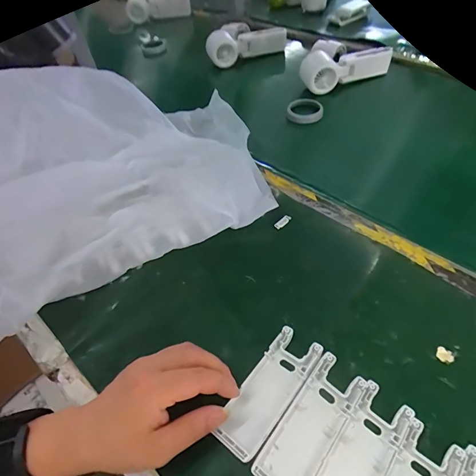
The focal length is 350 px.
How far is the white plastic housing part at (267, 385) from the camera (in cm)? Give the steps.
Edge pixels: (314, 343), (237, 458)
Real size ≈ 11.1 cm
Size in the image = √((314 - 237)² + (458 - 343)²) = 138 px
Distance = focal length × real size / size in the image = 350 × 11.1 / 138 = 28.2 cm
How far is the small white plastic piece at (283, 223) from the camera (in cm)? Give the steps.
Edge pixels: (275, 228), (290, 216)
Real size ≈ 2.2 cm
Size in the image = √((290 - 275)² + (228 - 216)²) = 19 px
Distance = focal length × real size / size in the image = 350 × 2.2 / 19 = 40.5 cm
